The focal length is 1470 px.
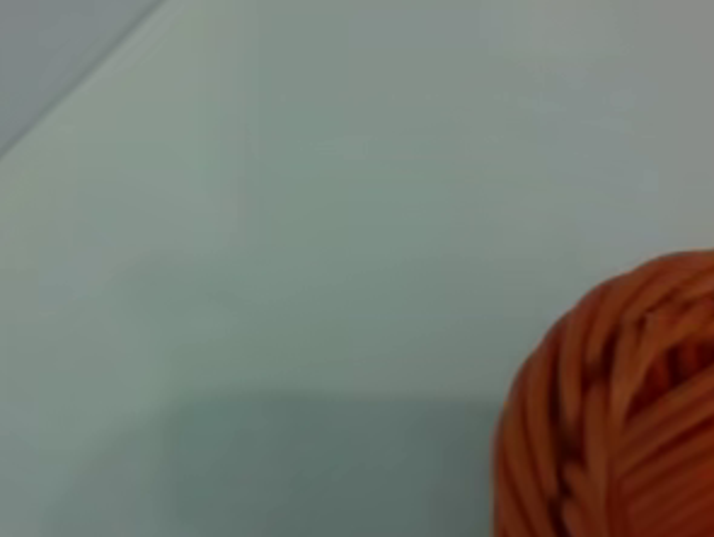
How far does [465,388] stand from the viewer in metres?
0.319

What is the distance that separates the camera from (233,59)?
14.72 inches

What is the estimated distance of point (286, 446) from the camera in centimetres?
31.5

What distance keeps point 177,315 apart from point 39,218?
0.046 metres

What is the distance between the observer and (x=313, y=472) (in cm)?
31.1

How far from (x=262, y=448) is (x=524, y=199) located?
0.084 meters

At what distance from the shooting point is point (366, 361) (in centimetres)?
32.5

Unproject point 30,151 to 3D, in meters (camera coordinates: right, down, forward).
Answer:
(-0.081, -0.030, 0.363)

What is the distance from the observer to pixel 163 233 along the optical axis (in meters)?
0.348

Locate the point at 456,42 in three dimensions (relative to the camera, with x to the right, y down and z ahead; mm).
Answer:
(24, -55, 371)

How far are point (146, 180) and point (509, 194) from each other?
0.086 m

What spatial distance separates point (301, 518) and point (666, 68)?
5.48 inches

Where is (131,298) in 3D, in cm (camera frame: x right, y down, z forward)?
(-5.2, 0.7, 33.9)

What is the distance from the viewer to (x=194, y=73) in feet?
1.223

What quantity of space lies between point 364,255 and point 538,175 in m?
0.044

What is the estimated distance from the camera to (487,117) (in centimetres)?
35.8

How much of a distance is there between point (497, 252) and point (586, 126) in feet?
0.129

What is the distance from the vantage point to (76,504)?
311 mm
